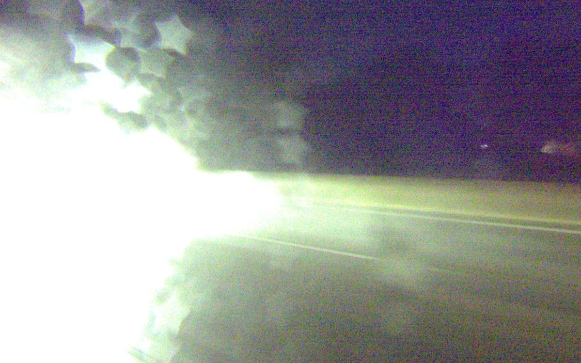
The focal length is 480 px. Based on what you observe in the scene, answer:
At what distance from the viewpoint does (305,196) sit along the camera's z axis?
14.7 m

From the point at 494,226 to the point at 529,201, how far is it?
57.9 inches

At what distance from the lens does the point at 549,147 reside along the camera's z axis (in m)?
44.3

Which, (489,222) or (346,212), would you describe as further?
(346,212)

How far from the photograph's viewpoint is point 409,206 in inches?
474

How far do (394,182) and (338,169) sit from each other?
1.90 meters

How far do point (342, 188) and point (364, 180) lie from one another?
0.80 meters

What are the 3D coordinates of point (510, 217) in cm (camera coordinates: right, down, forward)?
(478, 75, 1027)

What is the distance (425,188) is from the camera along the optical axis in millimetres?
11926

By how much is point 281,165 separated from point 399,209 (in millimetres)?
5189

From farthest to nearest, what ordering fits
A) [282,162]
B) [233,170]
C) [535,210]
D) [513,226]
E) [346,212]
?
[233,170], [282,162], [346,212], [535,210], [513,226]

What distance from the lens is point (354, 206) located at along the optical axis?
13.1m

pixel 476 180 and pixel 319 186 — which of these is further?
pixel 319 186

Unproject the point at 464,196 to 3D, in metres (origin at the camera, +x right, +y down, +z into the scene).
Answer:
(4.09, 0.33, 11.17)

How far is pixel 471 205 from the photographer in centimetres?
1098

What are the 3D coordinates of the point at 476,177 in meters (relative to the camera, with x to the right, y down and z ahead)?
(4.31, -0.09, 10.98)

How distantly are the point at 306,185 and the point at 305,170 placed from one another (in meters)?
0.53

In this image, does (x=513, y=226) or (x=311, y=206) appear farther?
(x=311, y=206)

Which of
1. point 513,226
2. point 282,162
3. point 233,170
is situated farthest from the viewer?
point 233,170

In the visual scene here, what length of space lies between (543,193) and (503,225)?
145 centimetres

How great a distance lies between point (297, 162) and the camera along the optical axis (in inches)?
593

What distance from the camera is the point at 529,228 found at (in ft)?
29.4

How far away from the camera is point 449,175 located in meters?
11.4
